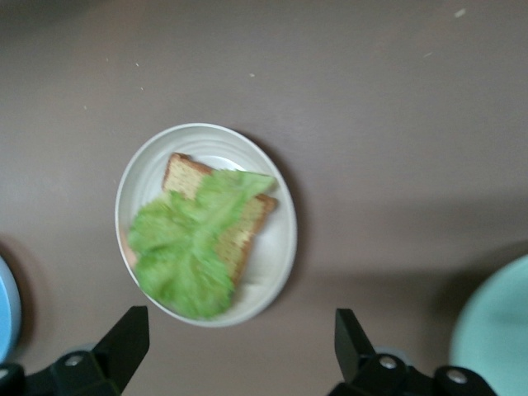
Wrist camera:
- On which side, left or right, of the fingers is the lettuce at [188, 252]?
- Left.
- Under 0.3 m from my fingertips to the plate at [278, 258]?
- Yes.
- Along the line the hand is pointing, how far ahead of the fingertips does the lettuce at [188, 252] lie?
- 14.4 cm.
